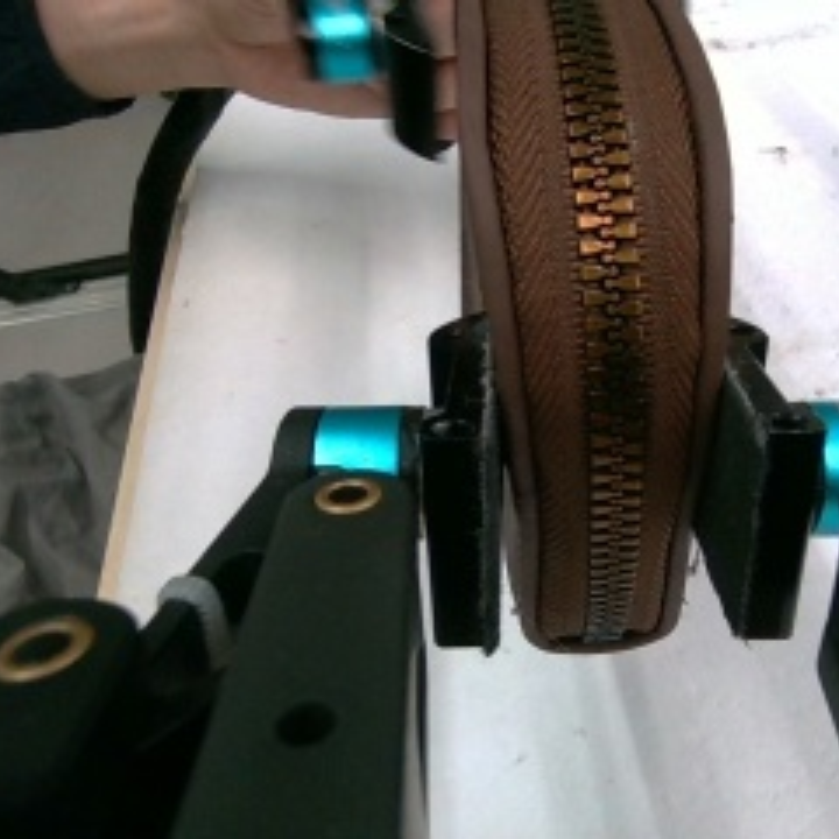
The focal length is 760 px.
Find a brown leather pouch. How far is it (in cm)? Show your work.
Location: (589, 110)
Edges: (491, 325), (725, 325)
Span in the image = 725 − 491 = 234 px
True span ≈ 2.8 cm
Depth = focal length × true span ÷ span in the image = 760 × 2.8 ÷ 234 = 9.1 cm
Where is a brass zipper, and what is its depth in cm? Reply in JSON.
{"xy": [606, 270], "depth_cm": 8.5}
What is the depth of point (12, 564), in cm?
32.2
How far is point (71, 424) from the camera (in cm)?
37.2
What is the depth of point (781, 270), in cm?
26.7
